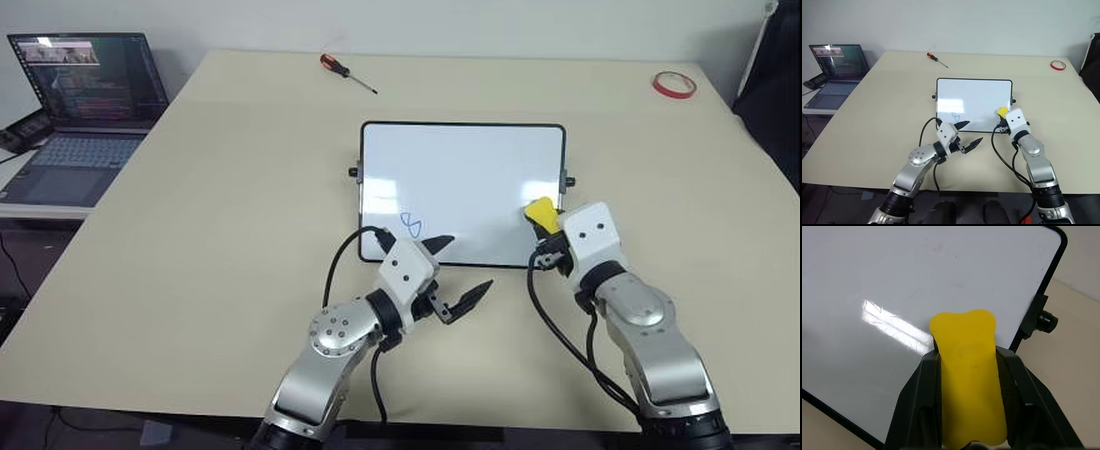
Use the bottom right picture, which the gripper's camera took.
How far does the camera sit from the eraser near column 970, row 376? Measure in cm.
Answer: 8.7 cm
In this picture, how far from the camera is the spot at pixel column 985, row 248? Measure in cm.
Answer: 12.6 cm
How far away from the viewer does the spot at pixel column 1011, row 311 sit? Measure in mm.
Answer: 117 mm
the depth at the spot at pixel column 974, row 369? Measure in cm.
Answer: 8.8 cm
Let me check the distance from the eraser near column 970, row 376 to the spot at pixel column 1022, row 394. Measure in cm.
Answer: 2.8 cm
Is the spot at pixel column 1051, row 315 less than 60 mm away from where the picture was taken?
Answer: nope
